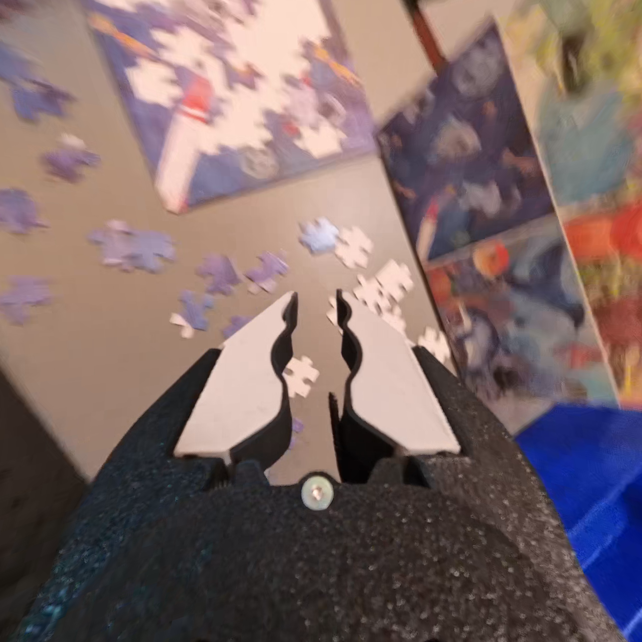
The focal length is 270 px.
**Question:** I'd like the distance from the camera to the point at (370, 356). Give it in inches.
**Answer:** Around 3.6 inches.

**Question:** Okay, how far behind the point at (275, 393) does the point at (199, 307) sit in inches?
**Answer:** Around 6.2 inches.

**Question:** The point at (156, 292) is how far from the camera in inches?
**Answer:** Around 9.0 inches.

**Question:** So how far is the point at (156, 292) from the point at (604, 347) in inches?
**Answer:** Around 13.9 inches.

